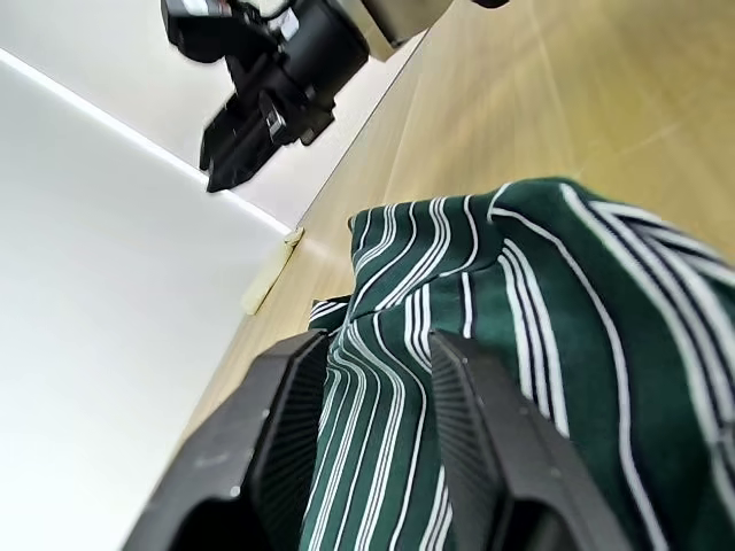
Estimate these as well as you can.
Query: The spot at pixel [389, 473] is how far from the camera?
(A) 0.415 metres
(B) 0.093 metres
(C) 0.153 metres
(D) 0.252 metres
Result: C
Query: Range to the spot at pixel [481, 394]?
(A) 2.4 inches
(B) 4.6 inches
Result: A
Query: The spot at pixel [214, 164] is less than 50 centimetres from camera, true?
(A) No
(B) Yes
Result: B
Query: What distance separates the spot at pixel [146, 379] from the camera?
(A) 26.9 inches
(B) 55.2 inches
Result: A
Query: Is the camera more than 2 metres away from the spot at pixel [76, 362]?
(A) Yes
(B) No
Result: B
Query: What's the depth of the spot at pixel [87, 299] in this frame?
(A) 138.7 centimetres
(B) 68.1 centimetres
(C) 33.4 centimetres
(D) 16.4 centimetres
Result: B
